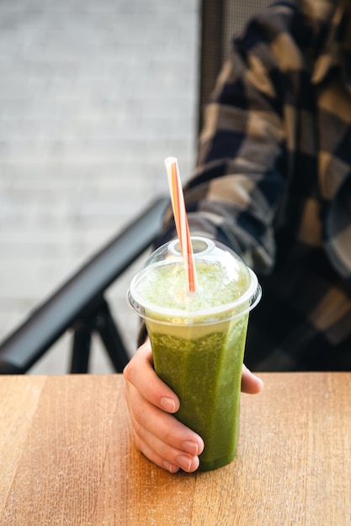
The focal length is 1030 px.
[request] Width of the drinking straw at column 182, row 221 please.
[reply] 0.9 centimetres.
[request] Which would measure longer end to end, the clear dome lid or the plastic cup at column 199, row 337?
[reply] The plastic cup.
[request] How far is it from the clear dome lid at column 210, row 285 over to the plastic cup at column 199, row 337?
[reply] 4.0 centimetres.
